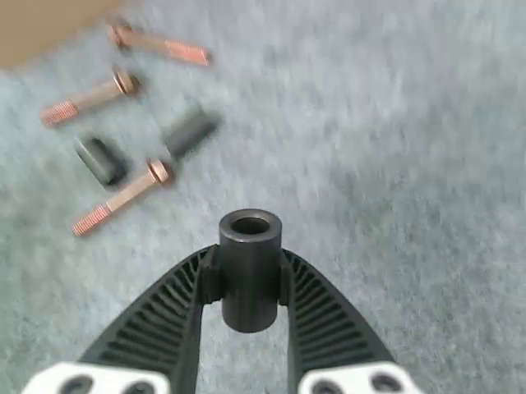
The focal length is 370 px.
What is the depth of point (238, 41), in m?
0.262
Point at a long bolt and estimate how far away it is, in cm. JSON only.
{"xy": [125, 37], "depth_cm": 26.2}
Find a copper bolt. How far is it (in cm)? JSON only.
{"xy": [158, 174], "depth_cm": 23.3}
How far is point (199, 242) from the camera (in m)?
0.234
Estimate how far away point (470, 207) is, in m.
0.216
